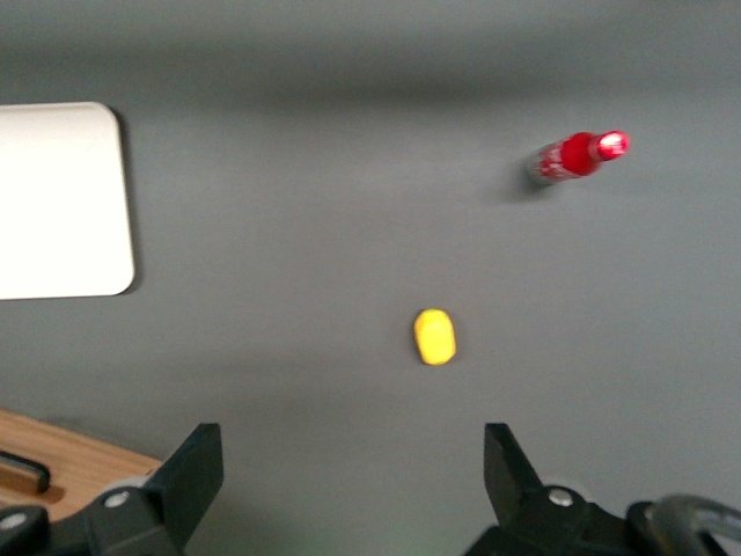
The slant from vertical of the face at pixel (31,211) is 90 degrees.
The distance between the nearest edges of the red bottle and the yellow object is 21.2 centimeters.
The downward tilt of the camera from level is 83 degrees.
